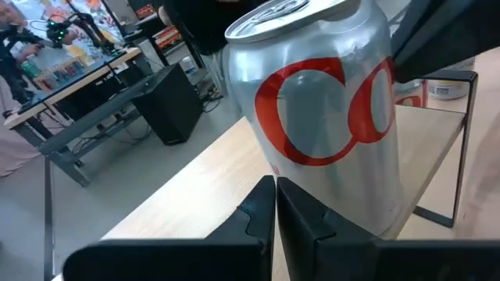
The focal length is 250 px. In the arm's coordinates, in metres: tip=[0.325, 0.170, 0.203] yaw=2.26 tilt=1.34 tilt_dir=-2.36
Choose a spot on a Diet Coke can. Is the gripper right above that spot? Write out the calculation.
Diet Coke can: pixel (308, 67)
Going straight down, the gripper lands at: (310, 266)
Offset right in the picture ≈ 0.026 m
Offset up in the picture ≈ 0.010 m
Picture right, in the arm's axes = (cos(yaw), sin(yaw)) = (cos(2.26), sin(2.26)) = (-0.636, 0.772)
Picture up, in the arm's axes = (-sin(yaw), cos(yaw)) = (-0.772, -0.636)
Move = offset right · picture right + offset up · picture up = 0.026 · (-0.636, 0.772) + 0.010 · (-0.772, -0.636) = (-0.024, 0.014) m
Target = tip + move = (0.325, 0.170) + (-0.024, 0.014) = (0.301, 0.184) m
Distance to move = √((-0.024)² + 0.014²) = 0.028 m
Lined up (within 0.02 m)? 0.028 ≥ 0.02, so no
